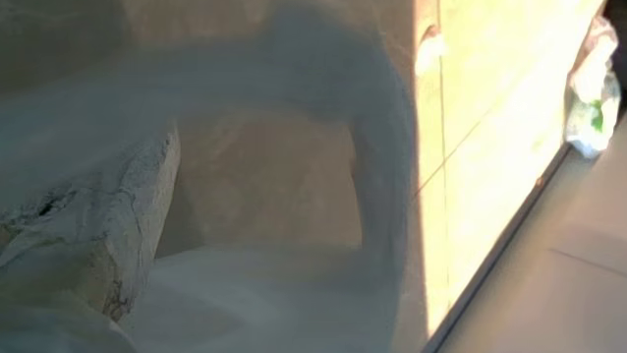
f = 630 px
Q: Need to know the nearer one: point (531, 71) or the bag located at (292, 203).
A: The bag located at (292, 203), I think.
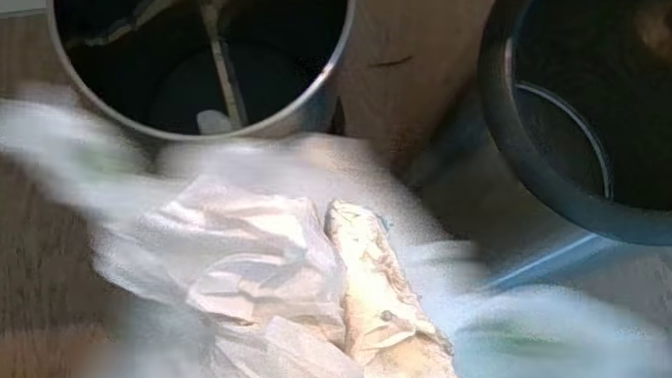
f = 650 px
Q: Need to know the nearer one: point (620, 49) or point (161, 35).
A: Point (620, 49), I think.
